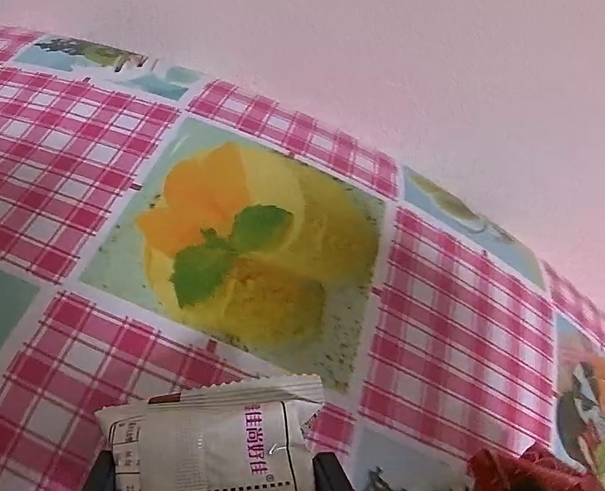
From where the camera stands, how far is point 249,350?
0.164 m

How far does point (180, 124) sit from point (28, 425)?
0.548 ft

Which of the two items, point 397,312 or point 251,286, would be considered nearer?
point 251,286

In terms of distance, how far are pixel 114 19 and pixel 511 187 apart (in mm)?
280

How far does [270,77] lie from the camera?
0.268m

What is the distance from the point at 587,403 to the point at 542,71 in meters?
0.201

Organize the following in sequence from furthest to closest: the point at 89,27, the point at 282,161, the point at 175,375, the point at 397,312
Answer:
the point at 89,27 > the point at 282,161 > the point at 397,312 > the point at 175,375

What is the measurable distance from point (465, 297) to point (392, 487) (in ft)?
0.374

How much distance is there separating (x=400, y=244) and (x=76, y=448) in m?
0.178

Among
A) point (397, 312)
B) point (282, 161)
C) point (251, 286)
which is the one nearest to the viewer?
point (251, 286)

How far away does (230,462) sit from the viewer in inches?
3.93

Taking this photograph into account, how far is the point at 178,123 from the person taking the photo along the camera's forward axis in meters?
0.226

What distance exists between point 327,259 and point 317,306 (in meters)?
0.027

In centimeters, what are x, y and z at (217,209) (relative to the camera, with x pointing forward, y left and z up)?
(20.0, 3.8, 1.7)

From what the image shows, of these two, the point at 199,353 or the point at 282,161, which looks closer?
the point at 199,353

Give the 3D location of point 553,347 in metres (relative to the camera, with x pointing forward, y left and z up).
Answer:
(0.241, -0.158, -0.052)

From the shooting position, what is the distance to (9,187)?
17.0 cm

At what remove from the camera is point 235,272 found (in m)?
0.184

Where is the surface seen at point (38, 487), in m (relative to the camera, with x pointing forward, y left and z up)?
(0.102, 0.078, -0.070)

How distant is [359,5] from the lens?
234mm

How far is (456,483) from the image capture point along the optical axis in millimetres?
163

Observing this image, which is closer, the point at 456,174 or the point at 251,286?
the point at 251,286

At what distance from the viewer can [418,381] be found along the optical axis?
18.6 centimetres
